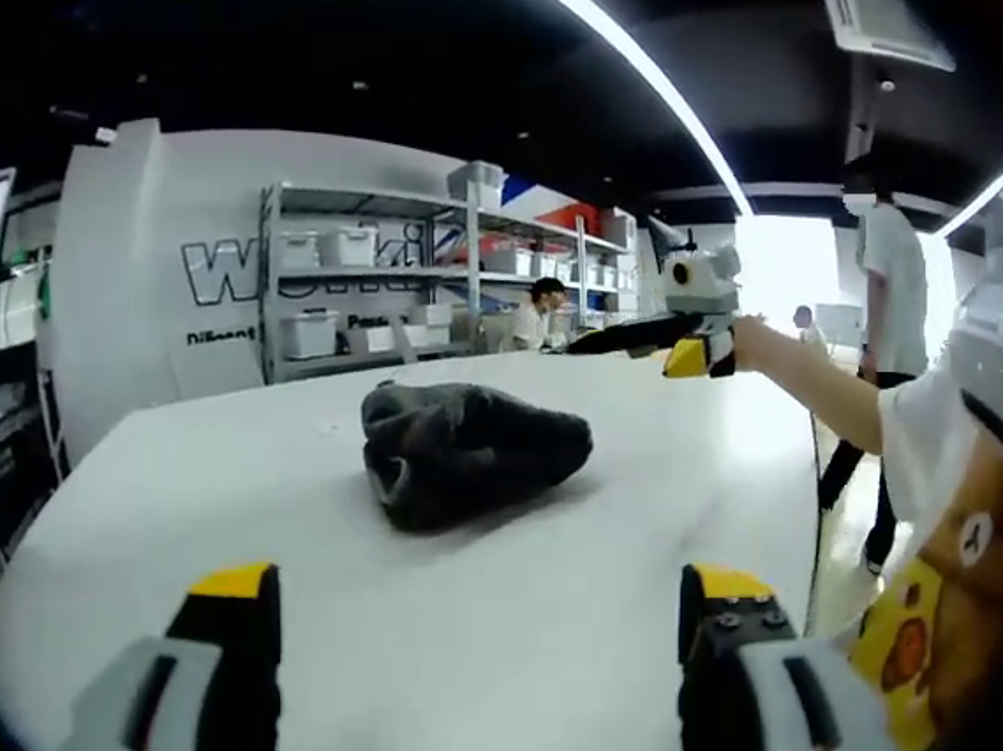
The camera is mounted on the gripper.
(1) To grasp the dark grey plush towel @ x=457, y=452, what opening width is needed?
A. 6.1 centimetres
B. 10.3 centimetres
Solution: B
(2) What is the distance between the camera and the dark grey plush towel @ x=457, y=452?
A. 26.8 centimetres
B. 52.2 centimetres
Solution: A
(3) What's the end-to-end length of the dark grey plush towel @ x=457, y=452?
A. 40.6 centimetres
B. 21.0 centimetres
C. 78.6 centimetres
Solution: B
